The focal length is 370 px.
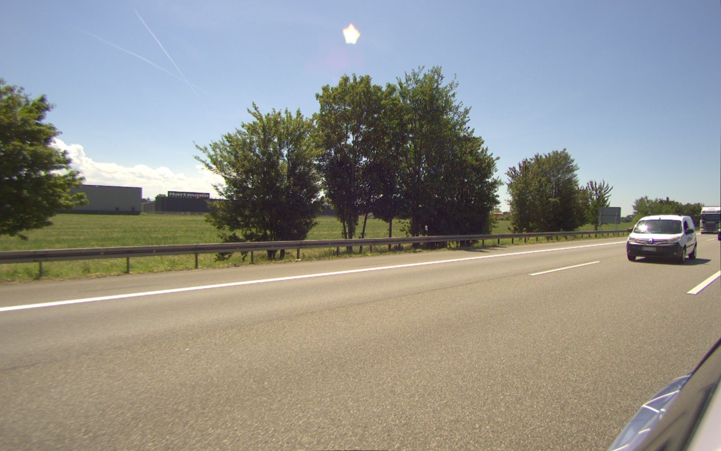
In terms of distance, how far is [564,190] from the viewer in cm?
4131

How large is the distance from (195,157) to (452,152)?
17.6 meters

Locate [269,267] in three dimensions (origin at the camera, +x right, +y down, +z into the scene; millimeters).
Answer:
(-2829, 1447, 12159)

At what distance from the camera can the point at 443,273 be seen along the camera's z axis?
10.8 m

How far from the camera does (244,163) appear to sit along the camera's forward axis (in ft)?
55.7

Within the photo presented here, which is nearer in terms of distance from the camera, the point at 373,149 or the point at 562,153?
the point at 373,149

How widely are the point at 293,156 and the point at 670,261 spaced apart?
16.2 m

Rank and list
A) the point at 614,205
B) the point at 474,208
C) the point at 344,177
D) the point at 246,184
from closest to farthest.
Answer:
the point at 246,184
the point at 344,177
the point at 474,208
the point at 614,205

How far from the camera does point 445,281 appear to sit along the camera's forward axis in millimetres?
9171

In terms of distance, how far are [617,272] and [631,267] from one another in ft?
6.14

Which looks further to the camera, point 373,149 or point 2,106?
point 373,149

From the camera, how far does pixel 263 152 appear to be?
1754 cm

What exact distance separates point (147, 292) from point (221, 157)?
10429 mm

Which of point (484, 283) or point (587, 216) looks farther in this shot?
point (587, 216)

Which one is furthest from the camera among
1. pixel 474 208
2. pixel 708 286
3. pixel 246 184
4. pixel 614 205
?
pixel 614 205

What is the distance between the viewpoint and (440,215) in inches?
1040

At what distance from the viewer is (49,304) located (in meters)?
7.07

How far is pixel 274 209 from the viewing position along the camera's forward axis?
17274 millimetres

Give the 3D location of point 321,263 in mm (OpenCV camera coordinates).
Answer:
(-1212, 1441, 13177)

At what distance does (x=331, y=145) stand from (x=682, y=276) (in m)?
16.9

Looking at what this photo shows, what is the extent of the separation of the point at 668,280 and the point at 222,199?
56.5 feet

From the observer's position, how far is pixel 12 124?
13106 millimetres

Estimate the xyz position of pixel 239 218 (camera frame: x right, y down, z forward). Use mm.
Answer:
(-5709, -125, 18287)
